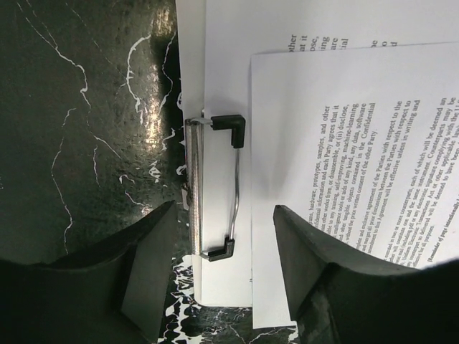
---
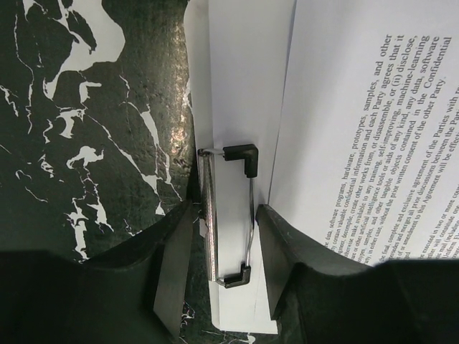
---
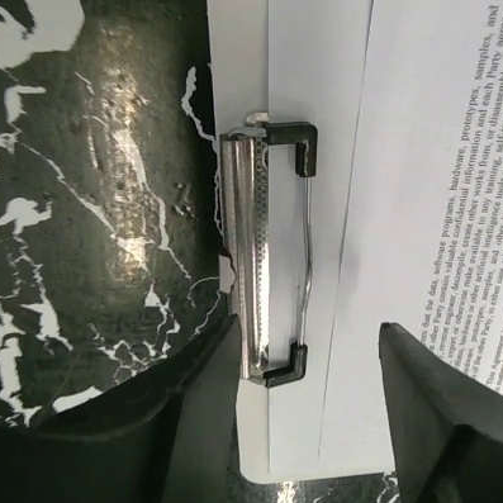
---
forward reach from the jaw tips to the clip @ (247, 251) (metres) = 0.027
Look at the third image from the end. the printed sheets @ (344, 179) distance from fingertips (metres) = 0.068
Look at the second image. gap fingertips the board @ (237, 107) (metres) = 0.056
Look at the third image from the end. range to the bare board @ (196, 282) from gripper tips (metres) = 0.085
